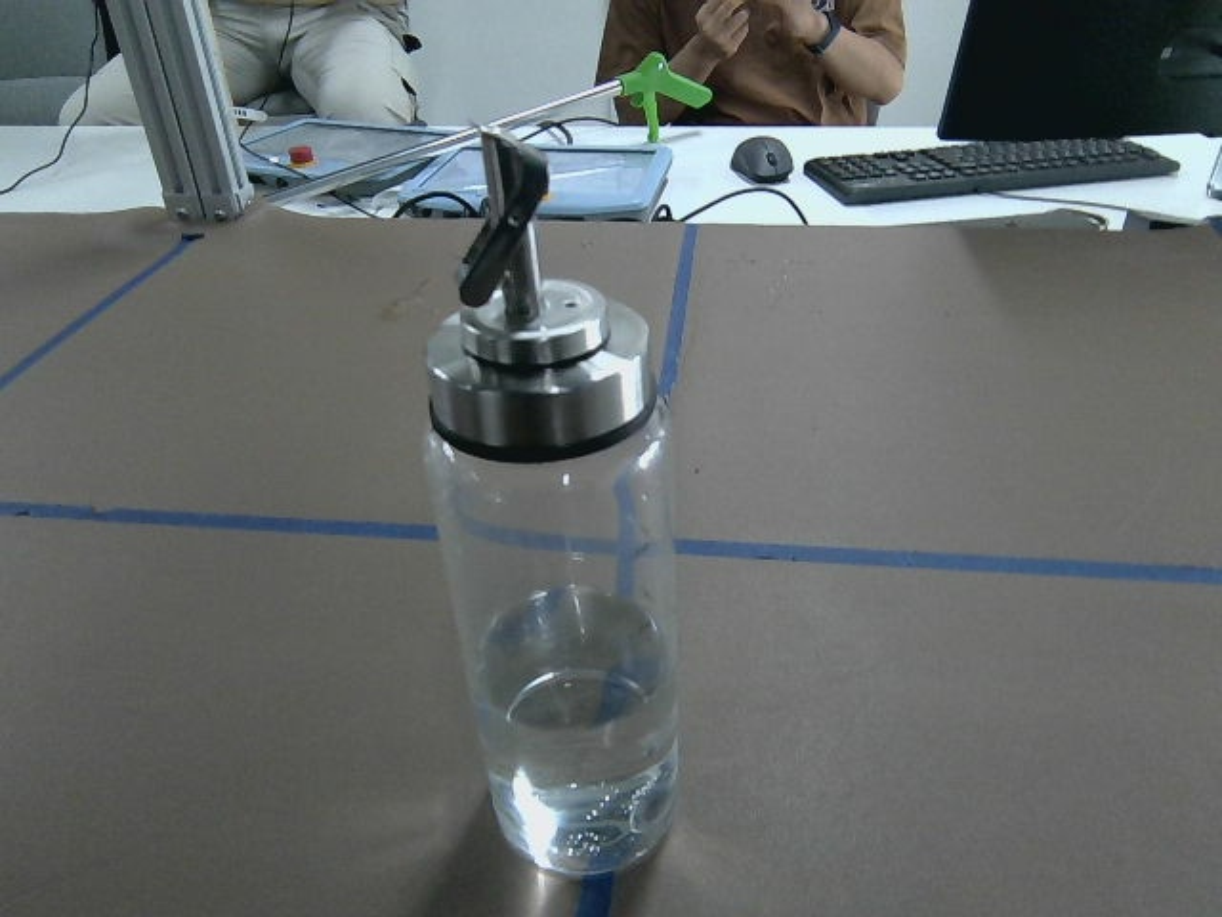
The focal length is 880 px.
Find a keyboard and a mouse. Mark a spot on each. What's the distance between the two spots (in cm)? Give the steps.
Keyboard: at (982, 167), depth ≈ 108.0 cm
Mouse: at (760, 161), depth ≈ 111.5 cm
Gap across the image ≈ 26.6 cm
Depth gap = 111.5 - 108.0 = 3.5 cm
Total distance = √(gap across the image² + depth gap²) = √(26.6² + 3.5²) = 26.8 cm
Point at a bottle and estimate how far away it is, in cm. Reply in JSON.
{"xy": [548, 438], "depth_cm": 18.3}
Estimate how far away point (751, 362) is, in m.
0.528
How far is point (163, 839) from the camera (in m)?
0.279
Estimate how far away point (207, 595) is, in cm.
37.2
